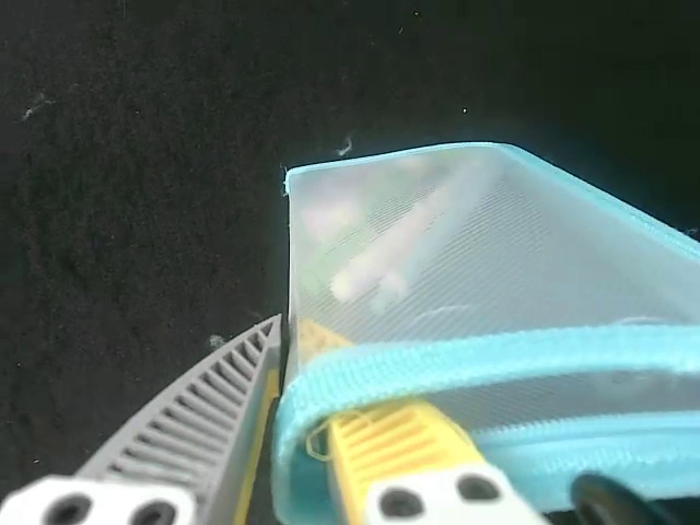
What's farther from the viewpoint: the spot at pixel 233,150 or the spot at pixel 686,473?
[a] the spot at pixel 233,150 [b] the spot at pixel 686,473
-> a
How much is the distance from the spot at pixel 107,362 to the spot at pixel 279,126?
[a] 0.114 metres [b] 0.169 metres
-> b
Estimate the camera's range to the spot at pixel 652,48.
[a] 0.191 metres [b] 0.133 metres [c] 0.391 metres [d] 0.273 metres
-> d
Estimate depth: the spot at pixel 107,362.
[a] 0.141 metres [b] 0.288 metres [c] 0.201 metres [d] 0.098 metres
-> b
